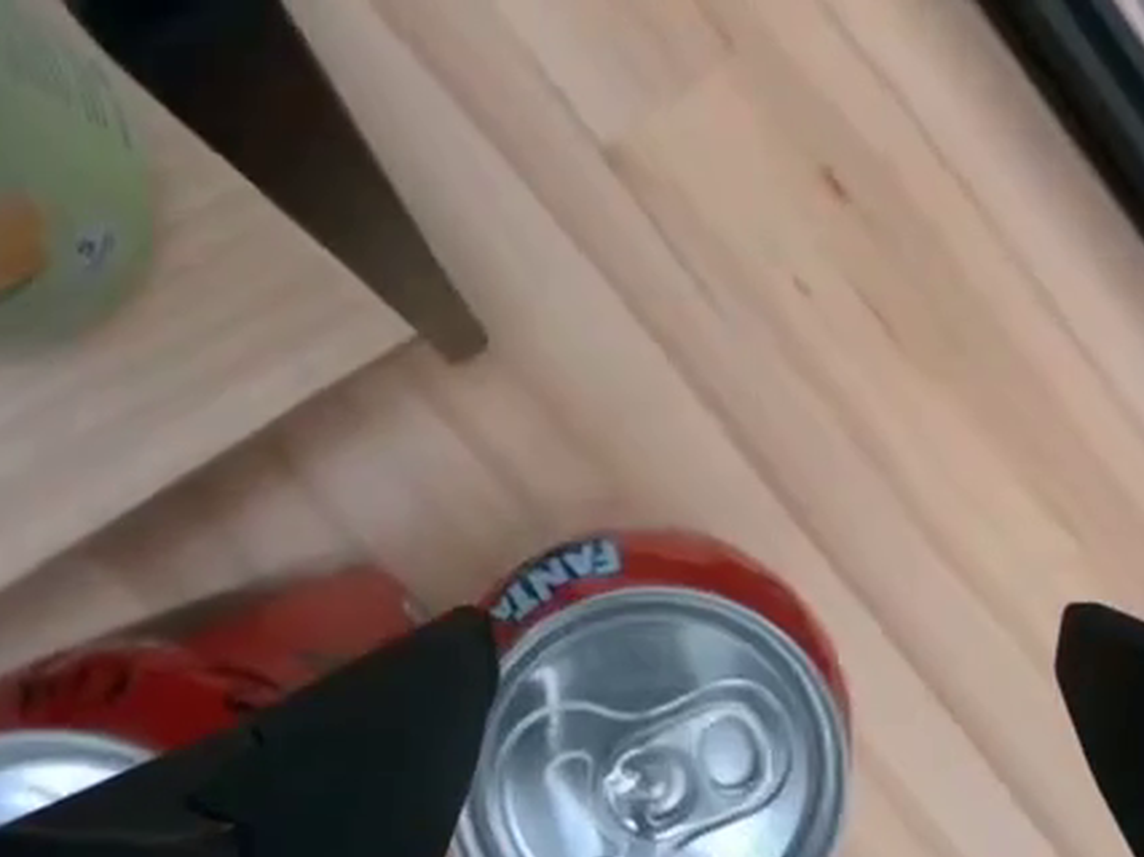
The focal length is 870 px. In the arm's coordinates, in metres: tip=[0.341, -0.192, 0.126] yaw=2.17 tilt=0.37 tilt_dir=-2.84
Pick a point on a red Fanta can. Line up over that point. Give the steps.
Red Fanta can: pixel (644, 737)
Going straight down, the gripper lands at: (773, 622)
Gap right in the picture ≈ -0.017 m
Gap up in the picture ≈ -0.014 m
Picture right, in the arm's axes = (cos(yaw), sin(yaw)) = (cos(2.17), sin(2.17)) = (-0.564, 0.826)
Picture up, in the arm's axes = (-sin(yaw), cos(yaw)) = (-0.826, -0.564)
Move = gap right * picture right + gap up * picture up = -0.017 * (-0.564, 0.826) + (-0.014) * (-0.826, -0.564) = (0.021, -0.006) m
Target = tip + move = (0.341, -0.192) + (0.021, -0.006) = (0.362, -0.198) m
Length of the move = sqrt(0.021^2 + (-0.006)^2) = 0.022 m
Already lined up (within 0.02 m)? 0.022 >= 0.02, so no
